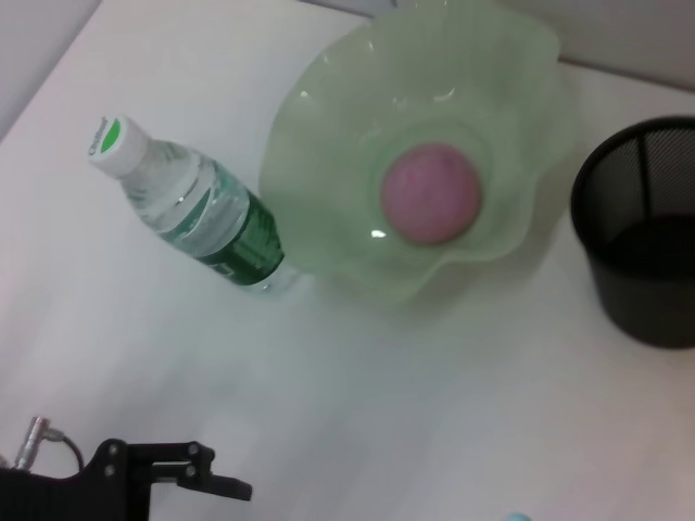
Query: From the pen holder at (641, 250), how far is the bottle at (202, 217)?
A: 93 mm
B: 131 mm
C: 259 mm
D: 184 mm
Result: C
Query: How far off is the fruit plate at (315, 162) from the surface at (299, 371)?
A: 78 mm
B: 152 mm
Result: B
Query: In this picture, how far from the camera is the bottle at (202, 217)?
A: 639 mm
B: 399 mm
Result: B
Query: Give me the depth of the fruit plate at (315, 162).
A: 481 mm
B: 220 mm
Result: A
Query: How far into the scene is the surface at (75, 365), counting from the camera?
A: 205 mm
B: 544 mm
C: 334 mm
Result: B
Query: What distance separates the pen holder at (641, 250) from the camera?
A: 384 mm
B: 181 mm
Result: A
Query: Say how far the surface at (75, 365) is from the surface at (187, 368).
A: 114 mm
B: 40 mm
C: 192 mm
D: 67 mm
Result: A
